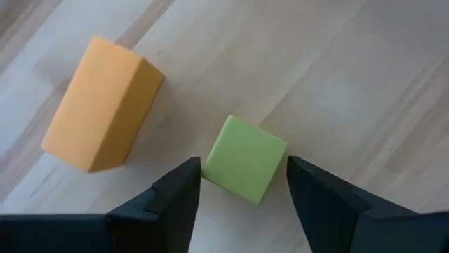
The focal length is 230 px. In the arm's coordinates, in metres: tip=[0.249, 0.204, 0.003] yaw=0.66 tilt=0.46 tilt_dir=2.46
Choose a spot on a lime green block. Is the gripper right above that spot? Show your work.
Lime green block: at (248, 150)
Going straight down, the gripper lands at: (247, 168)
Error right in the picture ≈ 0.001 m
Error up in the picture ≈ 0.008 m
Picture right, in the arm's axes = (cos(yaw), sin(yaw)) = (cos(0.66), sin(0.66)) = (0.790, 0.613)
Picture up, in the arm's axes = (-sin(yaw), cos(yaw)) = (-0.613, 0.790)
Move = error right × picture right + error up × picture up = 0.001 × (0.790, 0.613) + 0.008 × (-0.613, 0.790) = (-0.004, 0.007) m
Target = tip + move = (0.249, 0.204) + (-0.004, 0.007) = (0.245, 0.211) m
Distance to move = √((-0.004)² + 0.007²) = 0.008 m
Lined up (within 0.02 m)? 0.008 < 0.02, so yes
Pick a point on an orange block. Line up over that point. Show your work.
Orange block: at (109, 95)
Going straight down, the gripper lands at: (247, 168)
Error right in the picture ≈ -0.063 m
Error up in the picture ≈ 0.034 m
Picture right, in the arm's axes = (cos(yaw), sin(yaw)) = (cos(0.66), sin(0.66)) = (0.790, 0.613)
Picture up, in the arm's axes = (-sin(yaw), cos(yaw)) = (-0.613, 0.790)
Move = error right × picture right + error up × picture up = -0.063 × (0.790, 0.613) + 0.034 × (-0.613, 0.790) = (-0.071, -0.012) m
Target = tip + move = (0.249, 0.204) + (-0.071, -0.012) = (0.178, 0.192) m
Distance to move = √((-0.071)² + (-0.012)²) = 0.072 m
Lined up to begin with (within 0.02 m)? 0.072 ≥ 0.02, so no
